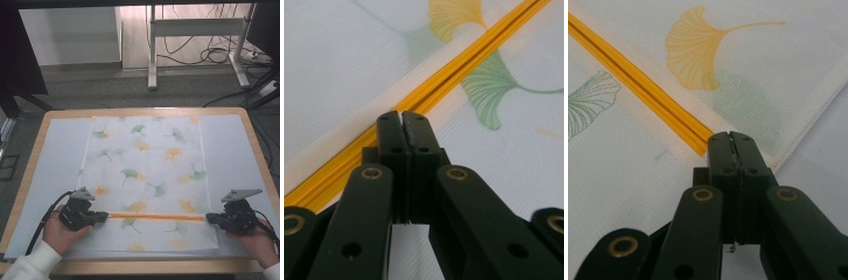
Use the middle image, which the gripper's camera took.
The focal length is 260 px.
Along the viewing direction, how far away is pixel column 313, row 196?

3.7 in

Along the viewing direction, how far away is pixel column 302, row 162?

3.7 in

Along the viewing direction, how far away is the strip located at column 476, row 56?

5.6 in

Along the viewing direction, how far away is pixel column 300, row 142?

3.8 in

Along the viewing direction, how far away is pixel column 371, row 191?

2.3 in

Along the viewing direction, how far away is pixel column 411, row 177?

2.9 in

